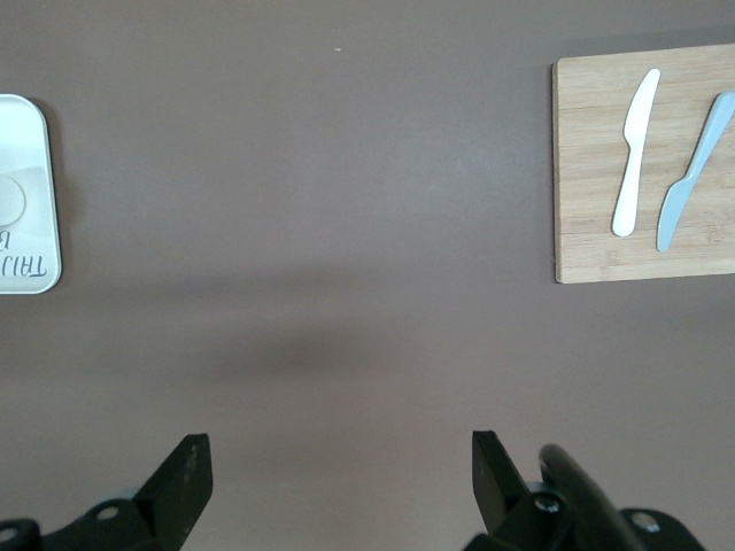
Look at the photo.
Quick check: how far is the point at [450, 86] from the wooden cutting board at [597, 230]?
Roughly 223 mm
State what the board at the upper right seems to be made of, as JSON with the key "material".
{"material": "wood, possibly bamboo"}
distance from camera to the point at [361, 336]?
Roughly 516 mm
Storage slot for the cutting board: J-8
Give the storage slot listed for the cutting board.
The cutting board's storage slot is J-8.
Distance between the point at [596, 284] and the point at [361, 336] please
Roughly 275 mm
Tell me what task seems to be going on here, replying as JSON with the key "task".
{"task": "unclear; possibly handling or sorting the items on the table, but the gripper isn't holding anything in view"}
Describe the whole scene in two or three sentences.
The view looks down on a plain grey-brown surface, with the dark jaws of a gripper at the bottom edge. A light wooden board at the upper right has a white knife and a pale blue knife lying on it. At the left edge, a white object with rounded corners and some dark lettering is partly in view.
